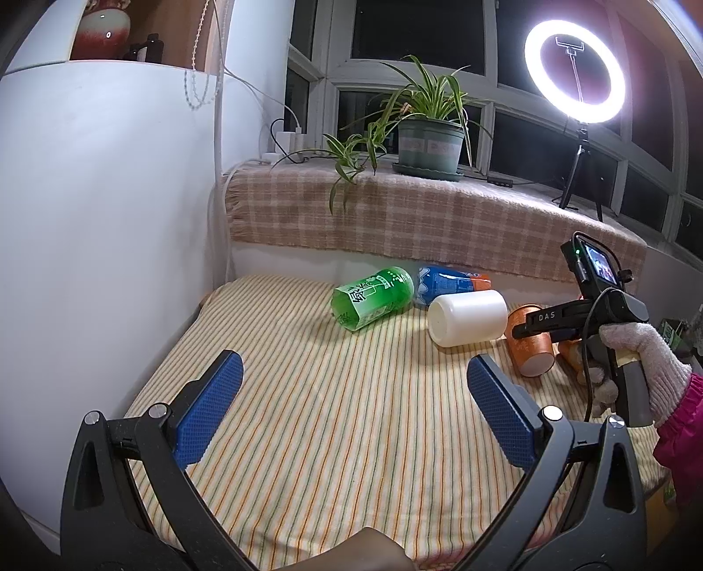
Question: Need depth of pixel 496,139 from the camera. (Unit: inches) Round it. Just the number.
Answer: 38

Question: Of the two, pixel 480,165 and pixel 529,350, which is closest to the camera?
Answer: pixel 529,350

Question: Let me know the depth of pixel 404,391. (Unit: inches) Round it. Just the number.
Answer: 11

Question: From where this photo was taken, how far away is pixel 567,398? (Unit: inches) Round it. Just the number.
Answer: 10

Question: How far is pixel 496,139 from pixel 139,172? (Unit: inches) Round it. Just the number.
Answer: 50

Question: So how far away from us is pixel 139,172 in this picture? (Unit: inches) Round it. Just the number.
Answer: 10

Question: Any idea how far pixel 480,165 is from pixel 404,391? (Unit: inches) Round it. Just the number.
Answer: 43

